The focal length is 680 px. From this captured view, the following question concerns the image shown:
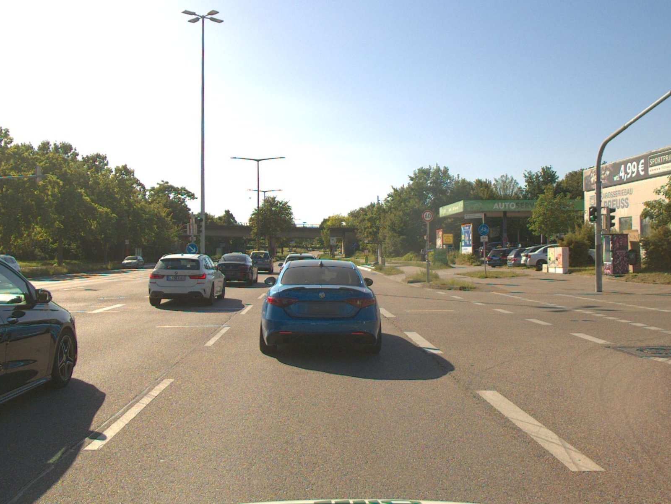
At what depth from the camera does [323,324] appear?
9364 mm

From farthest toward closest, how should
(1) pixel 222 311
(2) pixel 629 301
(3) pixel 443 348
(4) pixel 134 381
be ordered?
(2) pixel 629 301 > (1) pixel 222 311 > (3) pixel 443 348 > (4) pixel 134 381

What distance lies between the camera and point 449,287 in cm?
3062

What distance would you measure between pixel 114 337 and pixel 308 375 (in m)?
5.11

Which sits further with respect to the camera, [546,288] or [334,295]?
[546,288]

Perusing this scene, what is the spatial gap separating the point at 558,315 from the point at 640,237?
18.9m

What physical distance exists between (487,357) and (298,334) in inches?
122

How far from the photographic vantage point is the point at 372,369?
915cm

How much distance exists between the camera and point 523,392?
25.2 ft

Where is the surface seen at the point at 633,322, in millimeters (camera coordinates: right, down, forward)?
(6708, 1513, 15313)

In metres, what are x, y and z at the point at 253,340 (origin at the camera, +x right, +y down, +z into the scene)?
(-1.45, 1.49, 11.96)

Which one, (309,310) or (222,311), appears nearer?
(309,310)

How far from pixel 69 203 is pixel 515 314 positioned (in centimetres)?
6046

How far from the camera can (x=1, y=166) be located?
190 ft

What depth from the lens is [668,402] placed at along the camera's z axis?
7236mm

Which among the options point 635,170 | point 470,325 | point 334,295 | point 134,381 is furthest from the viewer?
point 635,170

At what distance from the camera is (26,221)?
2355 inches

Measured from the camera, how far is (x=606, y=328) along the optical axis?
14.2 m

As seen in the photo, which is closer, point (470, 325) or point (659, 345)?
point (659, 345)

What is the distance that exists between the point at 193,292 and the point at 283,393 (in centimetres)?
1155

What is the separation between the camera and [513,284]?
3155 cm

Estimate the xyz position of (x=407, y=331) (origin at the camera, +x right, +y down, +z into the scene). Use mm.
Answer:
(1463, 1517, 13680)

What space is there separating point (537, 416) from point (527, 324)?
882 cm
